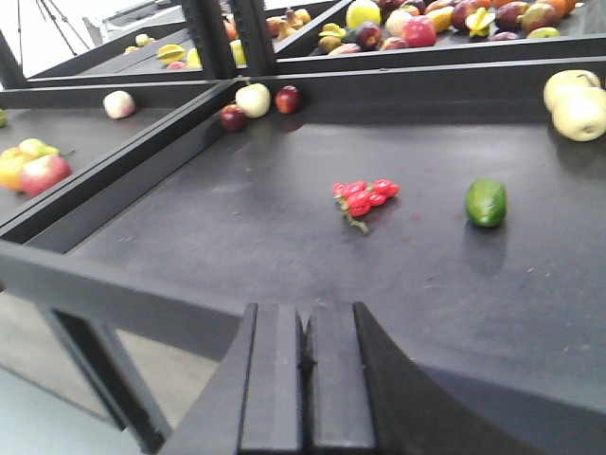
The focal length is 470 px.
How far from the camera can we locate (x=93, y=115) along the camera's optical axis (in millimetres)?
1494

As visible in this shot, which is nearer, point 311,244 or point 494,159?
point 311,244

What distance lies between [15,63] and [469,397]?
6.572 feet

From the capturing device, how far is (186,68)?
4.795 feet

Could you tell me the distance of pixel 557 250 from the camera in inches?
21.75

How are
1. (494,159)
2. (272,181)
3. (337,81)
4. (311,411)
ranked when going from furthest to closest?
(337,81)
(272,181)
(494,159)
(311,411)

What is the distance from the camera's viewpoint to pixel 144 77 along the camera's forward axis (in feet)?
4.90

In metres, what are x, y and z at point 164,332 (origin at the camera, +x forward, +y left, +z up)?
(0.580, 0.169, -0.150)

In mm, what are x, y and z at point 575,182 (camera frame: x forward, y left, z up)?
(656, -382, 40)

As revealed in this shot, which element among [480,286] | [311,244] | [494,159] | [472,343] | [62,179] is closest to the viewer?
[472,343]

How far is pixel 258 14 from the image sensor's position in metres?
1.16

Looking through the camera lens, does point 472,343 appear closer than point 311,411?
No

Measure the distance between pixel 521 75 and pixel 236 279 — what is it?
0.67 metres

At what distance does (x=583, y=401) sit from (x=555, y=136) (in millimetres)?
561

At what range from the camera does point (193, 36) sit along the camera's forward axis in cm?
121.6

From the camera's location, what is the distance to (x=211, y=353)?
1.802ft

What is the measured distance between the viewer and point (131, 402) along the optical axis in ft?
3.70

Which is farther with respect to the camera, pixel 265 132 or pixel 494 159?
pixel 265 132

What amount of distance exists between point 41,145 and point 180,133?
15.30 inches

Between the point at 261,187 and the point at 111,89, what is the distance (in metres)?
0.87

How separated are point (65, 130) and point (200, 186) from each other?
2.470 feet

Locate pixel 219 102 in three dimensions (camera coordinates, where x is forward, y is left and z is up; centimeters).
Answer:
(115.1, 20.2, 26.7)

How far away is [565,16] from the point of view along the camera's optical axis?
1.27m
